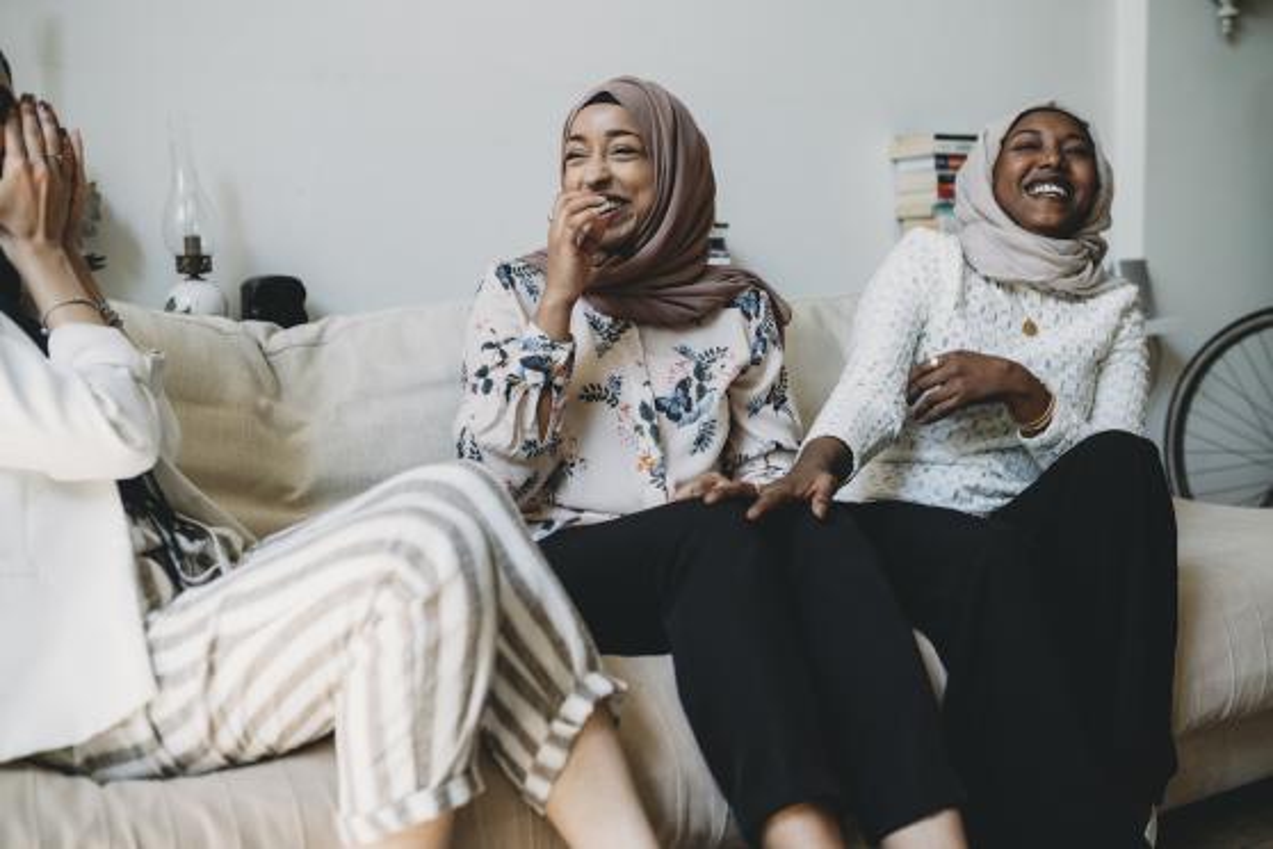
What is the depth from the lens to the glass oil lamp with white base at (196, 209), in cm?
185.8
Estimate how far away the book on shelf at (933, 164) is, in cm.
268.8
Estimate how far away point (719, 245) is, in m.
2.373
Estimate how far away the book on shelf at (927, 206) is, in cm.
269.7
